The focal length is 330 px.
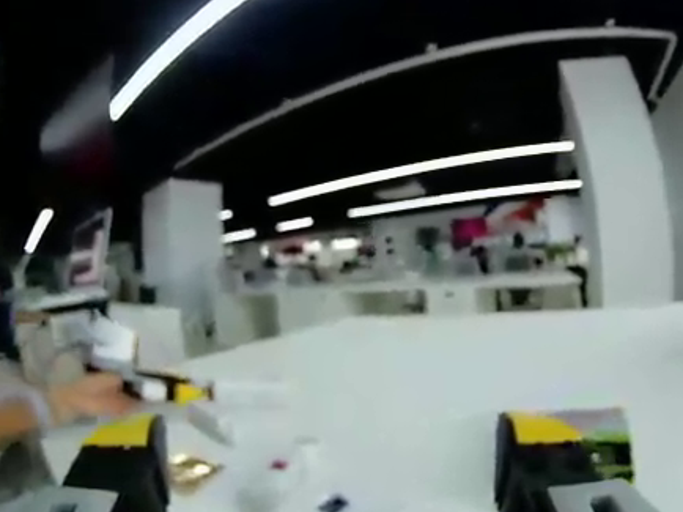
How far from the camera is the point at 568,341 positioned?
1.943 feet

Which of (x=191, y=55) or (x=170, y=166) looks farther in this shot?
(x=170, y=166)

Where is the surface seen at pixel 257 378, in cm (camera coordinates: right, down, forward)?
(-16.3, 23.7, 60.4)

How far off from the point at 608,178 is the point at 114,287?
623.0cm

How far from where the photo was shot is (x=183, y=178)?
15.187 ft

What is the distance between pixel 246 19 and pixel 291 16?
372 millimetres

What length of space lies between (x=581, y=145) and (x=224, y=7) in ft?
9.288

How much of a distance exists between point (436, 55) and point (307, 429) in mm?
2907

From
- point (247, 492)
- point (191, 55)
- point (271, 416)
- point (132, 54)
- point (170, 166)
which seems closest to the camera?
point (247, 492)

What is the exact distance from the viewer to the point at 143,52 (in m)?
2.078

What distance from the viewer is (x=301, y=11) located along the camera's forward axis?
213.5cm

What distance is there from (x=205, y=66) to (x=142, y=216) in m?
2.886

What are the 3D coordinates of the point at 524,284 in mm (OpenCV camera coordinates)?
(1360, 194, 2215)

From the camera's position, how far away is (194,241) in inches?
174.94

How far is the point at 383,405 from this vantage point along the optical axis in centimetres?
44.3

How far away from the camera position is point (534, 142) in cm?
399.7

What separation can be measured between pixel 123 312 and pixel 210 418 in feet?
6.328

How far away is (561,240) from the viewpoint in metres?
4.191

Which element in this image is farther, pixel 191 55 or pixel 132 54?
pixel 191 55

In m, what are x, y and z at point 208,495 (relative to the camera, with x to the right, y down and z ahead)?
(-0.123, 0.221, 0.235)

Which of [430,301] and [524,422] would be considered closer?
[524,422]

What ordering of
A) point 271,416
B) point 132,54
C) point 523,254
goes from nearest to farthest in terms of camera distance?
point 271,416 → point 132,54 → point 523,254

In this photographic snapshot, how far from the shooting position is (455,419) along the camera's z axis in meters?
0.365
